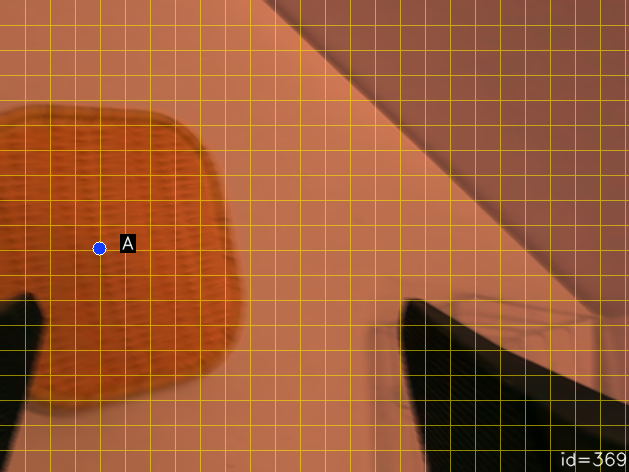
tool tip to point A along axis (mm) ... 186
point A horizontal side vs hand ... left
